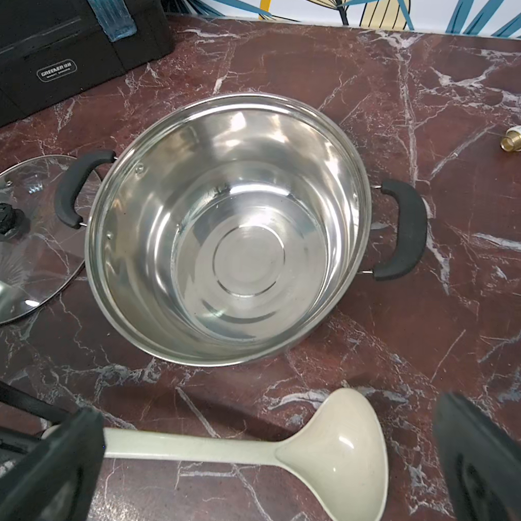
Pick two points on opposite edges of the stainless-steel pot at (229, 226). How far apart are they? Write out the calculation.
Physical size ≈ 25.2 cm
Opposite edges: (93, 291), (364, 169)
Apparent size = √((364 - 93)² + (291 - 169)²) = 297 px
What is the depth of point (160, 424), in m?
0.345
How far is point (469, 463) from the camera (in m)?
0.080
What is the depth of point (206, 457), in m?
0.296
